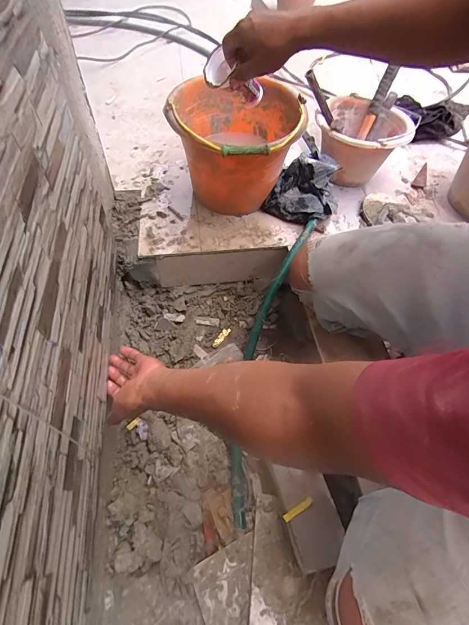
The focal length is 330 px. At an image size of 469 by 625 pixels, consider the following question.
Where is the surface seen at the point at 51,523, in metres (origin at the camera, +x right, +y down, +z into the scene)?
(-0.173, 0.198, 0.320)

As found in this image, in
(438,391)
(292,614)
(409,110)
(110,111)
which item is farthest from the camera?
(409,110)

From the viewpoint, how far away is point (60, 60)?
0.444m

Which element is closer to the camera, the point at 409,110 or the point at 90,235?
the point at 90,235

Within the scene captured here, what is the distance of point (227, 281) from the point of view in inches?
30.41

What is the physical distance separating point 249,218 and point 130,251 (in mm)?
266

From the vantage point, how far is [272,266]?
2.450ft

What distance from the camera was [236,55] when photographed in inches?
19.74

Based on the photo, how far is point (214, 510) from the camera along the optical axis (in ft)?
1.862

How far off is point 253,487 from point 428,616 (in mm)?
334

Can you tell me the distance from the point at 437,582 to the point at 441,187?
1014 mm

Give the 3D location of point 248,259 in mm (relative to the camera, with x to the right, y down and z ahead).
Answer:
(30, -115, 721)

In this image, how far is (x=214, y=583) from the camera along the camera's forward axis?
50.5 centimetres

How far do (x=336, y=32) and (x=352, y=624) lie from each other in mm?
652

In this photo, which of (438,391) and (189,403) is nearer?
(438,391)

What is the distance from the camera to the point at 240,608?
49.1 centimetres

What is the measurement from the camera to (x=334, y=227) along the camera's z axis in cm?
88.6

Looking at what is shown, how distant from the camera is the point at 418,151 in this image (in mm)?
1071

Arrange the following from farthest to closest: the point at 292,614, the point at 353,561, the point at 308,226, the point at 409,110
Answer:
the point at 409,110, the point at 308,226, the point at 292,614, the point at 353,561

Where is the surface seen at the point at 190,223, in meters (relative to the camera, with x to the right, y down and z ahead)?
(-0.096, -0.195, 0.718)

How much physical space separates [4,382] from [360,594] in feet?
1.185

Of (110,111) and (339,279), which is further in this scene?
(110,111)

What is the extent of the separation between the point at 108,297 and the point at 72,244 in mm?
169
